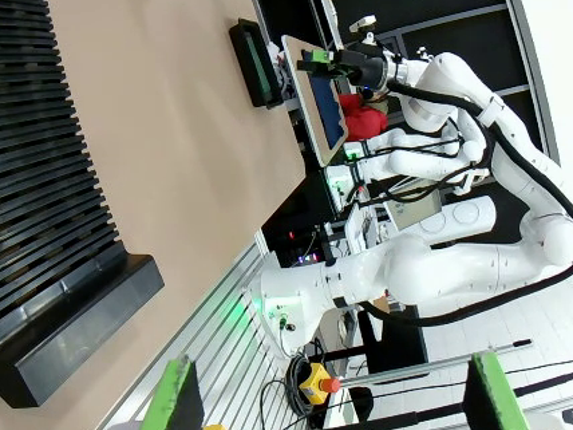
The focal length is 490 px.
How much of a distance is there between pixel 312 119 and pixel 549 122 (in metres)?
3.502

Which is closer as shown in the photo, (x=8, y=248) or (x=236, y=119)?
(x=8, y=248)

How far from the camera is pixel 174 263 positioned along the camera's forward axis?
20.27 inches

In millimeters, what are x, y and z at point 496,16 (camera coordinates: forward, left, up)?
(4397, -2112, 2074)

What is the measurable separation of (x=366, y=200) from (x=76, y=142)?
7.423 feet

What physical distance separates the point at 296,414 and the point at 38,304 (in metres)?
0.921

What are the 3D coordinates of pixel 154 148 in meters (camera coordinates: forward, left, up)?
(0.535, 0.150, 0.076)

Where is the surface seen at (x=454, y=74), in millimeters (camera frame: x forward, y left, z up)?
(919, -337, 289)

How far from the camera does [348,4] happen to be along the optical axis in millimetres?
4660

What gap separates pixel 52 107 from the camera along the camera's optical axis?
0.348 meters

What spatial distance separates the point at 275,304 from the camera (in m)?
1.065

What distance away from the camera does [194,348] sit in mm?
785

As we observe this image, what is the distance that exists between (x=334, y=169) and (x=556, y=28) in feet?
11.266

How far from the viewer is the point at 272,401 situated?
0.982 metres

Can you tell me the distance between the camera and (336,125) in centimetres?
258.8

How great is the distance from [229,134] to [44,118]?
1.475ft

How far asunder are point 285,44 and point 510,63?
3597 mm

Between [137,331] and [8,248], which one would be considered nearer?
[8,248]

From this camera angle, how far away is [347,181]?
222.2cm

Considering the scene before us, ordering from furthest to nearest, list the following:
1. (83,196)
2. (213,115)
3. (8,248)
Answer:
(213,115)
(83,196)
(8,248)

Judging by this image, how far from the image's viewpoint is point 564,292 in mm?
4273

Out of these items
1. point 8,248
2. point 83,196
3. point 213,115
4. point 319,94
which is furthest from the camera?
point 319,94

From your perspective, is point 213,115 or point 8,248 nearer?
point 8,248
